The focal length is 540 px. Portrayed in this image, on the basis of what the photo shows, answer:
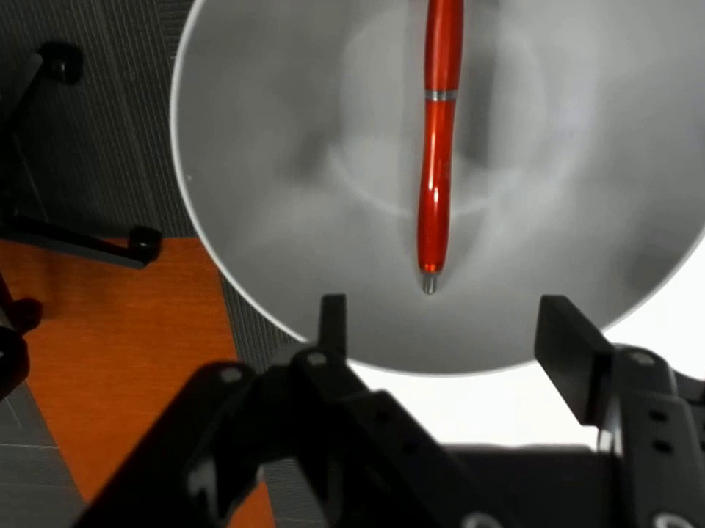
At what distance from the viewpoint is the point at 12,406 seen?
1.43 m

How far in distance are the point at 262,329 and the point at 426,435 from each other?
1140mm

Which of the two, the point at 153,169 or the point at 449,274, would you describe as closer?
the point at 449,274

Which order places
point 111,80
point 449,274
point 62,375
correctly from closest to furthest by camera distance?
point 449,274 < point 111,80 < point 62,375

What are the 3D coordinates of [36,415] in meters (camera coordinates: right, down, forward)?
(-0.852, 0.409, 1.434)

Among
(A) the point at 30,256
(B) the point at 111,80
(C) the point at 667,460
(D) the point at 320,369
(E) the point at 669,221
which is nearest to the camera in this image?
(C) the point at 667,460

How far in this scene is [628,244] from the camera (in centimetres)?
20.3

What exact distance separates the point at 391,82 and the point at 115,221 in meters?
1.01

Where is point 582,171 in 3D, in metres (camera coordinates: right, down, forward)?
(0.094, -0.038, 0.222)

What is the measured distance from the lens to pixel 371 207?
0.24 metres

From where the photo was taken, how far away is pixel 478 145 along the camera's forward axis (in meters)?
0.23

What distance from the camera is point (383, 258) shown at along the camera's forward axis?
0.784 ft

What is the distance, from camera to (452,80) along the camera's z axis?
0.20 meters

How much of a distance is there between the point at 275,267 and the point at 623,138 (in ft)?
0.46

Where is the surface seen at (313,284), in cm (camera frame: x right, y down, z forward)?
(-1.6, 0.8, 21.9)

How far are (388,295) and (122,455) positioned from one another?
150.7 cm

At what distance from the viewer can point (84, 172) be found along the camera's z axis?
3.448 ft

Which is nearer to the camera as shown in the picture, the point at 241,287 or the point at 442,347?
the point at 241,287

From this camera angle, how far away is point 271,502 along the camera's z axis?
5.290ft

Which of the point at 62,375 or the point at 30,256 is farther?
the point at 62,375

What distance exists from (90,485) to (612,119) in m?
1.76

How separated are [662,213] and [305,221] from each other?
13.2 centimetres

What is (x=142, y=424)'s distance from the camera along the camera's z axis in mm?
1407
